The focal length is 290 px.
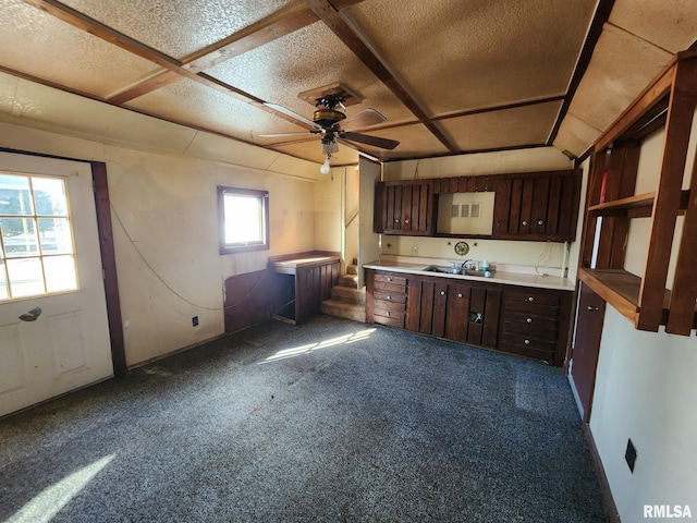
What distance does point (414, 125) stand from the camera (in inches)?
112

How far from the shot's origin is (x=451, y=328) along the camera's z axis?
12.5 feet

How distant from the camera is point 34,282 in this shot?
2.41m

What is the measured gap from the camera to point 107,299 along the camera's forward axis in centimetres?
284

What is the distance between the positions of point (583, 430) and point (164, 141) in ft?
15.0

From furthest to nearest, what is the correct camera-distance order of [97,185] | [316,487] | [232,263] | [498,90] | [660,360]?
[232,263], [97,185], [498,90], [316,487], [660,360]

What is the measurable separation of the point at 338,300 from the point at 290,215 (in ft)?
5.47

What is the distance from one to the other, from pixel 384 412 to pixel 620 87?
2.66 m

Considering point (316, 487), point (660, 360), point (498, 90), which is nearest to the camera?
point (660, 360)

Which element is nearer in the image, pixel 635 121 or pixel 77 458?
pixel 635 121

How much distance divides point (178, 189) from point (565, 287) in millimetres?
4447

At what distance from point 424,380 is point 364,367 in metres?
0.64

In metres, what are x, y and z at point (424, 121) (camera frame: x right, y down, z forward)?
(0.70, -1.29, 2.69)

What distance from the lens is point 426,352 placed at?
3541 mm

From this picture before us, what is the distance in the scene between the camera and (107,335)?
2.85m

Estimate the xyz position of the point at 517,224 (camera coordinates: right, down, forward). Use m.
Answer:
(2.09, -0.45, 3.60)

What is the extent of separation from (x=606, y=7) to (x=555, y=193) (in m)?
2.57

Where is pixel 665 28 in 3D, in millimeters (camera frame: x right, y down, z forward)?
(1219, -893, 1118)

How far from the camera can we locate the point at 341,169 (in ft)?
16.8

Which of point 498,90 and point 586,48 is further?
point 498,90

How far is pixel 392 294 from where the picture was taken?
421 centimetres

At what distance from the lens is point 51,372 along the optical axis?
2.52 metres

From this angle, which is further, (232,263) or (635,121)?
(232,263)
